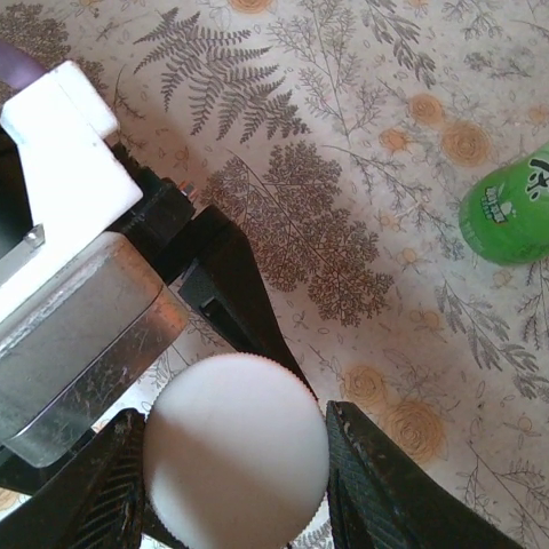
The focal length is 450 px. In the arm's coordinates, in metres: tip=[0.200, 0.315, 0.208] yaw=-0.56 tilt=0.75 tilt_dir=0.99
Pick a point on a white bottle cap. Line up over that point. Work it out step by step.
White bottle cap: pixel (235, 452)
Where the gripper would land: (234, 427)
Gap right in the picture ≈ 0.000 m
Gap up in the picture ≈ -0.004 m
Picture right, in the arm's axes = (cos(yaw), sin(yaw)) = (cos(-0.56), sin(-0.56)) = (0.847, -0.531)
Picture up, in the arm's axes = (-sin(yaw), cos(yaw)) = (0.531, 0.847)
Move = gap right * picture right + gap up * picture up = 0.000 * (0.847, -0.531) + (-0.004) * (0.531, 0.847) = (-0.002, -0.003) m
New position = tip + move = (0.200, 0.315) + (-0.002, -0.003) = (0.198, 0.312) m
Distance to move = sqrt((-0.002)^2 + (-0.003)^2) = 0.004 m
Lined up already (within 0.02 m)? 0.004 < 0.02, so yes
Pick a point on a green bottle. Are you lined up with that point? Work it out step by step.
Green bottle: pixel (526, 195)
Where the gripper would land: (234, 427)
Gap right in the picture ≈ 0.174 m
Gap up in the picture ≈ 0.118 m
Picture right, in the arm's axes = (cos(yaw), sin(yaw)) = (cos(-0.56), sin(-0.56)) = (0.847, -0.531)
Picture up, in the arm's axes = (-sin(yaw), cos(yaw)) = (0.531, 0.847)
Move = gap right * picture right + gap up * picture up = 0.174 * (0.847, -0.531) + 0.118 * (0.531, 0.847) = (0.210, 0.008) m
New position = tip + move = (0.200, 0.315) + (0.210, 0.008) = (0.410, 0.323) m
Distance to move = sqrt(0.210^2 + 0.008^2) = 0.210 m
Lined up (within 0.02 m)? 0.210 >= 0.02, so no
